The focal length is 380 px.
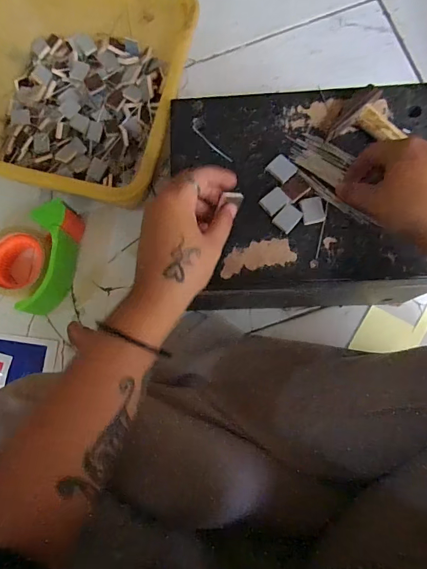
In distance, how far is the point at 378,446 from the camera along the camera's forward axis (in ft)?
1.115

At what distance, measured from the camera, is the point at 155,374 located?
1.300 ft

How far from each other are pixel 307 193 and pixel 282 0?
390 millimetres

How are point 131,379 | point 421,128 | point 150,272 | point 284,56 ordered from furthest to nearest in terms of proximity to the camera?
point 284,56 → point 421,128 → point 150,272 → point 131,379

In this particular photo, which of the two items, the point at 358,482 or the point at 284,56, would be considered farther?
the point at 284,56

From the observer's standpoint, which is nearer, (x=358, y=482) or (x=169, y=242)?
(x=169, y=242)

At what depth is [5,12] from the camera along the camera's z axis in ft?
1.620

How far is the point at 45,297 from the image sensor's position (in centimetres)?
47.9

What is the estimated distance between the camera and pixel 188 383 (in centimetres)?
40.0

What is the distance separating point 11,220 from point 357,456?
536 mm

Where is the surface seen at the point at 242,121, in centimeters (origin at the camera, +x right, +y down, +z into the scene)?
(2.9, -16.8, 41.5)

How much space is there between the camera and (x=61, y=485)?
0.222 m

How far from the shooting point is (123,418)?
0.259 m

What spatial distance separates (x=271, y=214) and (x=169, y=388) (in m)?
0.203

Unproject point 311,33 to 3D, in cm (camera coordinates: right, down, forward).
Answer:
(14.0, -36.1, 59.4)

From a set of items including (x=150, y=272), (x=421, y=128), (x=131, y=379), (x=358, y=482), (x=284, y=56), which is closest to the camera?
(x=131, y=379)

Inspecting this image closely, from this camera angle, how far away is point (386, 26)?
59.0 cm

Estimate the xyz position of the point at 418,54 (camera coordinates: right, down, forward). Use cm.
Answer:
(28.8, -32.1, 58.2)

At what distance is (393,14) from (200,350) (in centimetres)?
56.3

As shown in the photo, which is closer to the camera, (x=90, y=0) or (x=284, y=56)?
(x=90, y=0)

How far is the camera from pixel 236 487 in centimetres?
35.8

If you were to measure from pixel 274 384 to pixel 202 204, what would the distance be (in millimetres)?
200

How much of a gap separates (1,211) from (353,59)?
1.794 ft
